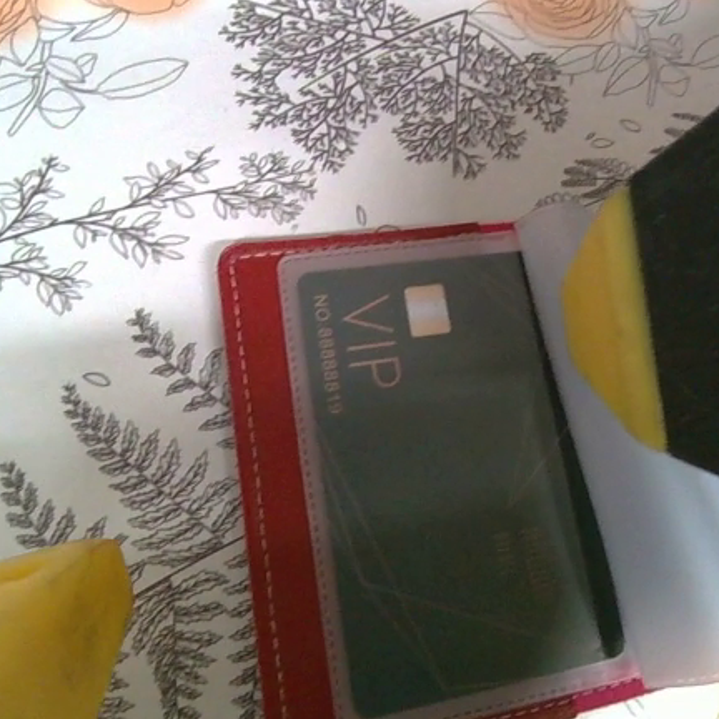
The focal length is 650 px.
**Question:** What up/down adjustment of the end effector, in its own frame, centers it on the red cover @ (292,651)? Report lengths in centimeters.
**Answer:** Down: 3.4 cm.

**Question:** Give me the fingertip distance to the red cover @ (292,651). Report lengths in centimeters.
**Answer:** 4.6 cm.

